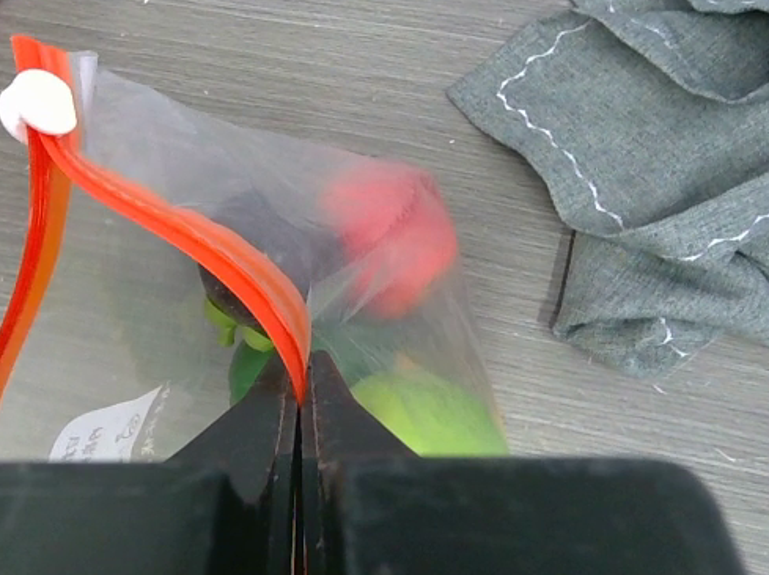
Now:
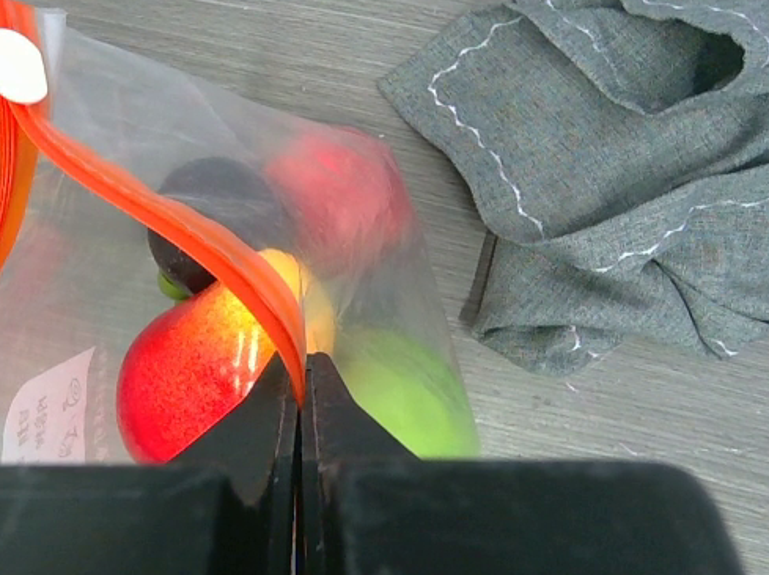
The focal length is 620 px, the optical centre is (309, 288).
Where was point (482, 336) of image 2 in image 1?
[564, 335]
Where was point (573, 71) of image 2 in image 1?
[643, 71]
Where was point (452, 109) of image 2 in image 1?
[522, 112]
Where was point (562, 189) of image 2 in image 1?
[640, 184]
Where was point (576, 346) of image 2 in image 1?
[667, 338]
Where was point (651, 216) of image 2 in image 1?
[740, 200]
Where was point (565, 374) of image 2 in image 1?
[652, 375]
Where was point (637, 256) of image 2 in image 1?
[727, 243]
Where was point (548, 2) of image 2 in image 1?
[611, 10]
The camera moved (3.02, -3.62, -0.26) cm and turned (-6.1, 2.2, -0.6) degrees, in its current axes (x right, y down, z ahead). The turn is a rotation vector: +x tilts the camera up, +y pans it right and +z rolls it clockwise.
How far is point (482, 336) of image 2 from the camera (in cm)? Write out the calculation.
In image 1: (564, 335)
Lens distortion: small
Without the rotation = (564, 335) rotated by (6.1, -2.2, 0.6) degrees = (536, 271)
Disparity in y = 271 - 336 = -65 px
Pixels from centre = 271 - 288 = -17 px
Depth = (focal length × move down - pixels from centre × move ahead) / disparity = (620 × (-3.62) - (-17) × (-0.26)) / (-65) = (-2244.4 - 4.42) / (-65) = -2248.82 / (-65) = 34.6 cm
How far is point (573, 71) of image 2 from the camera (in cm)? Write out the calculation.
In image 1: (643, 71)
Lens distortion: small
Without the rotation = (643, 71) rotated by (6.1, -2.2, 0.6) degrees = (629, 3)
Disparity in y = 3 - 71 = -68 px
Pixels from centre = 3 - 288 = -285 px
Depth = (focal length × move down - pixels from centre × move ahead) / disparity = (620 × (-3.62) - (-285) × (-0.26)) / (-68) = (-2244.4 - 74.1) / (-68) = -2318.5 / (-68) = 34.1 cm
